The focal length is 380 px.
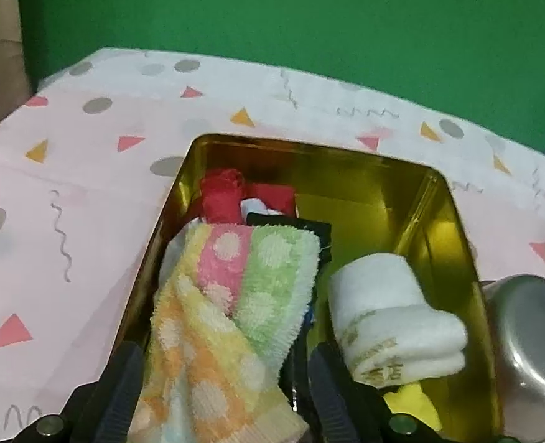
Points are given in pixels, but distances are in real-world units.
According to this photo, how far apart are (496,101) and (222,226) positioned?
390mm

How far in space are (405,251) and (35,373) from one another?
249 mm

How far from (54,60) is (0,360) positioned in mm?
523

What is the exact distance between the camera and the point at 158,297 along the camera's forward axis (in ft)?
0.612

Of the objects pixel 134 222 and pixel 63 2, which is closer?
pixel 134 222

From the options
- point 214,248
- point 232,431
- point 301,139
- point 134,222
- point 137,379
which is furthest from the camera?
point 301,139

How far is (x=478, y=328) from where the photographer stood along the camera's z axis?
6.84 inches

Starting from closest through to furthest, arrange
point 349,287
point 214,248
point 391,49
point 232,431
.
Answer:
point 232,431 → point 214,248 → point 349,287 → point 391,49

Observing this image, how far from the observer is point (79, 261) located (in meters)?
0.222

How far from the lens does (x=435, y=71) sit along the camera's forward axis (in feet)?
1.288

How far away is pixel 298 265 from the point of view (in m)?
0.159

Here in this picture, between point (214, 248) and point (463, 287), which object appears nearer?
point (214, 248)

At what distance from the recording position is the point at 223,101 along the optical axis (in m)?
0.375

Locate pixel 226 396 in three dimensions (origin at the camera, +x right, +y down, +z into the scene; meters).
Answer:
(-0.015, 0.062, 0.125)

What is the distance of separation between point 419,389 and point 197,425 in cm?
10.6

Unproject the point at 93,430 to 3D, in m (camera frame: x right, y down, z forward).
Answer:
(-0.037, 0.044, 0.066)

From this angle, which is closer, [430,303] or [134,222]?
[430,303]

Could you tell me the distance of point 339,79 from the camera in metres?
0.433

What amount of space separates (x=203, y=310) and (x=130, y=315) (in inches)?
1.49

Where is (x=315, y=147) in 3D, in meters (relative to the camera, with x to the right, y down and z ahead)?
(0.030, -0.050, 0.256)

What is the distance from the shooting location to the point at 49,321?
18.9cm

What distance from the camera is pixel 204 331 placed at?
14.0 cm

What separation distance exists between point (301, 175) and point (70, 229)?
166 millimetres
